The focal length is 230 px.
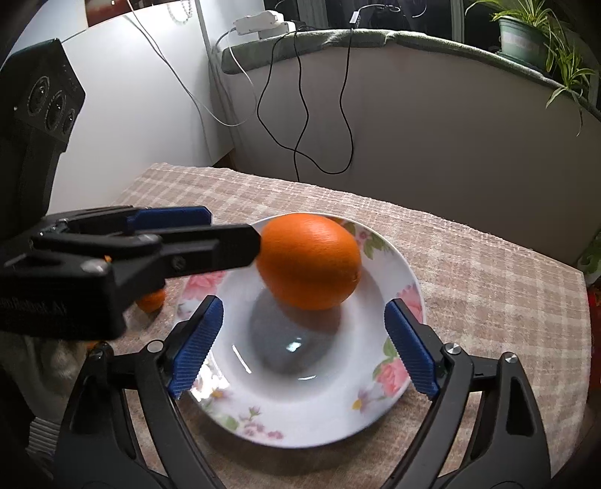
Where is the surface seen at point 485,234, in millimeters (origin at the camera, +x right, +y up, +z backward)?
(202, 3, -197)

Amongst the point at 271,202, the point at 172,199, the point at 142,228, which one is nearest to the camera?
the point at 142,228

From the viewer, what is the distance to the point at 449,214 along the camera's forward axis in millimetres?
500

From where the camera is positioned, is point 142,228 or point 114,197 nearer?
point 142,228

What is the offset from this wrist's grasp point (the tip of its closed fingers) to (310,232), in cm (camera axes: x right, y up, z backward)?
(0.4, 4.0, -0.9)

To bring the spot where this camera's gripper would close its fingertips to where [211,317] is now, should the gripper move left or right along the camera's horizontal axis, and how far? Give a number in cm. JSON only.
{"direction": "left", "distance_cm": 4.3}

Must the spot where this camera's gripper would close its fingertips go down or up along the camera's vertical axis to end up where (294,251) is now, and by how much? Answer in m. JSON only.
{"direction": "up", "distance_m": 0.028}

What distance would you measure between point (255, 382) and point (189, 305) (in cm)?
7.7

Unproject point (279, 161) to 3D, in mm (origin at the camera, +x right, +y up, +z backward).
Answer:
(-65, 219, -640)

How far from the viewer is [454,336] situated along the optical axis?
0.141 metres

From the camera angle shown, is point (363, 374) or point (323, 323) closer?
point (363, 374)

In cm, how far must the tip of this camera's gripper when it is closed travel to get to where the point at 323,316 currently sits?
4.7

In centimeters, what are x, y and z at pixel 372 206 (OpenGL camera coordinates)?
(7.9, 3.5, -24.9)

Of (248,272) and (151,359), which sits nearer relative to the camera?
(151,359)

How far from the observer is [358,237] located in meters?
0.182

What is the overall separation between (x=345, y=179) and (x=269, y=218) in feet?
1.408

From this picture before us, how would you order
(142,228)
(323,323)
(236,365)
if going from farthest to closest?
(323,323), (236,365), (142,228)

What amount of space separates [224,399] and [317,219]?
132 mm

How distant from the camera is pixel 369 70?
13.88 inches

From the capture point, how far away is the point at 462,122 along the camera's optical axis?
0.336m

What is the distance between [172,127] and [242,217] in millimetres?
412

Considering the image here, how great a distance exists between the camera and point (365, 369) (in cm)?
12.6

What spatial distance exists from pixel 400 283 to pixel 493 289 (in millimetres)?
110

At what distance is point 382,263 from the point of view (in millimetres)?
166

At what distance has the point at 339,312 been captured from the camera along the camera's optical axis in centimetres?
16.7

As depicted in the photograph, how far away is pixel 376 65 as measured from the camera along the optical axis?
0.338 m

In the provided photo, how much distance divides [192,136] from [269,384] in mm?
611
